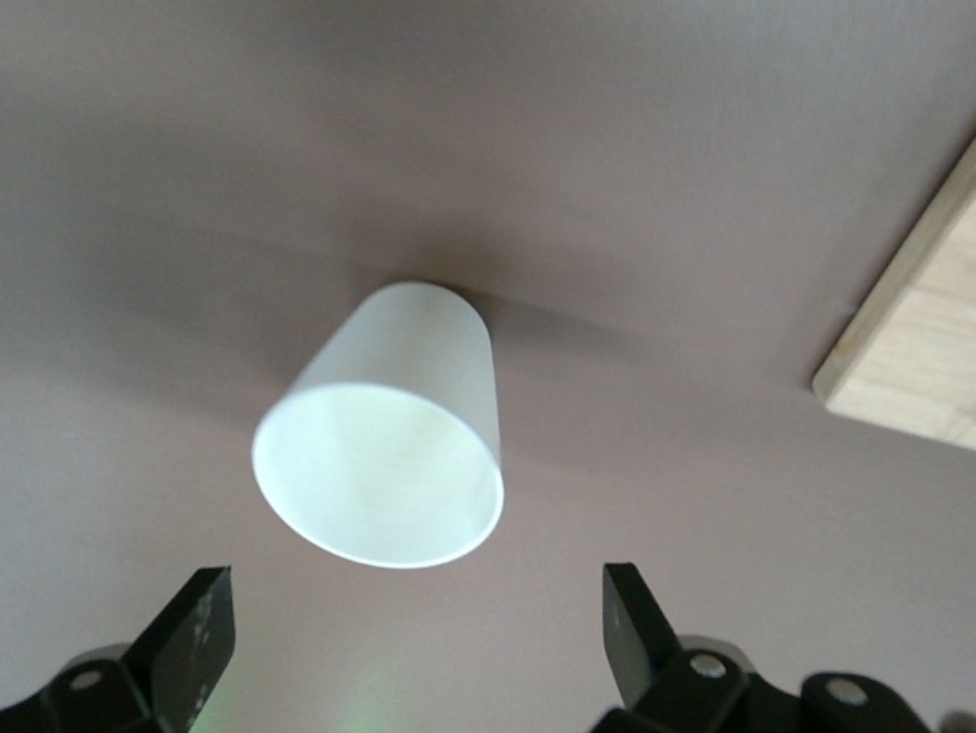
1. Report the distance the wooden cutting board @ (913, 359) lies ahead of the fingertips along the gripper's heading. [centimeters]
~5.8 cm
2. so is the wooden cutting board @ (913, 359) left of the tool tip or what
Nope
3. How far up or down in the gripper frame must the TCP shift to be aligned with the wooden cutting board @ (913, 359)? [centimeters]
Up 4.8 cm
